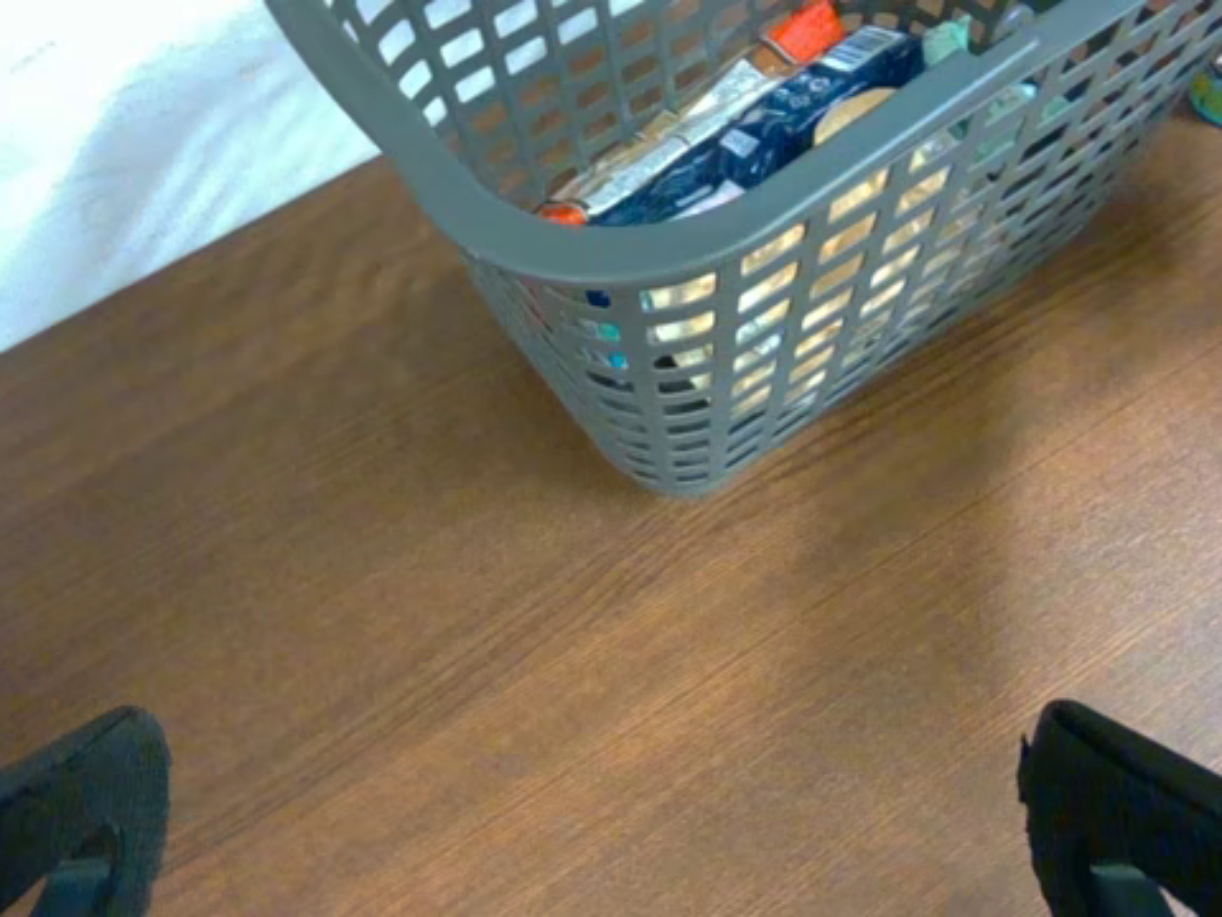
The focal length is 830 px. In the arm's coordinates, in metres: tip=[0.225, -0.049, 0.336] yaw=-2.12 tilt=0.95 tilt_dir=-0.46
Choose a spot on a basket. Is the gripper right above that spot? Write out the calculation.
Basket: pixel (658, 340)
Spot straight below the gripper: (704, 863)
Gap right in the image ~ -0.004 m
Gap up in the image ~ 0.160 m
Image right, in the arm's axes = (cos(yaw), sin(yaw)) = (cos(-2.12), sin(-2.12)) = (-0.522, -0.853)
Image up, in the arm's axes = (-sin(yaw), cos(yaw)) = (0.853, -0.522)
Move = gap right * image right + gap up * image up = -0.004 * (-0.522, -0.853) + 0.160 * (0.853, -0.522) = (0.139, -0.080) m
Target = tip + move = (0.225, -0.049) + (0.139, -0.080) = (0.364, -0.129) m
Distance to move = sqrt(0.139**2 + (-0.080)**2) = 0.160 m
Lined up (within 0.02 m)? 0.160 >= 0.02, so no
